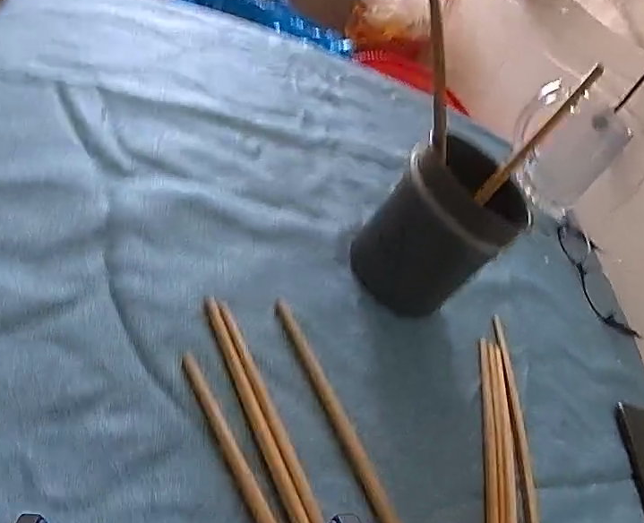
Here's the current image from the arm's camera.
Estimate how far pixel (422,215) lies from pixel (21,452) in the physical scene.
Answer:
24cm
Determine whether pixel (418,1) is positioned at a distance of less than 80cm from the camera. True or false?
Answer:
False
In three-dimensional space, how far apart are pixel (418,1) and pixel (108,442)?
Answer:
127cm
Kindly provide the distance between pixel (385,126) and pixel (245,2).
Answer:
49cm
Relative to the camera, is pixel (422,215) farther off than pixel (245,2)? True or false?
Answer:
False
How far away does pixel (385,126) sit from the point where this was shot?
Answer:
55cm
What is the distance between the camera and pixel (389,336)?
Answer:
34cm
